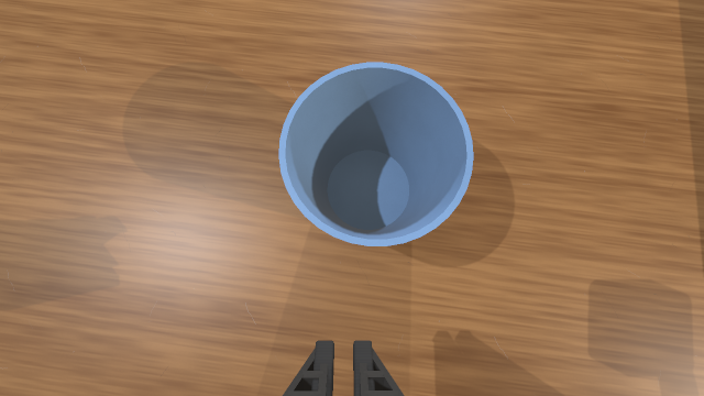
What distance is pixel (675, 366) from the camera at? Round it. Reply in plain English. About 21cm.
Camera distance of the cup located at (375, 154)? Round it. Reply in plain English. Approximately 23cm.
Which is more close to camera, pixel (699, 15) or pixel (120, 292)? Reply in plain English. It looks like pixel (120, 292) is nearer.
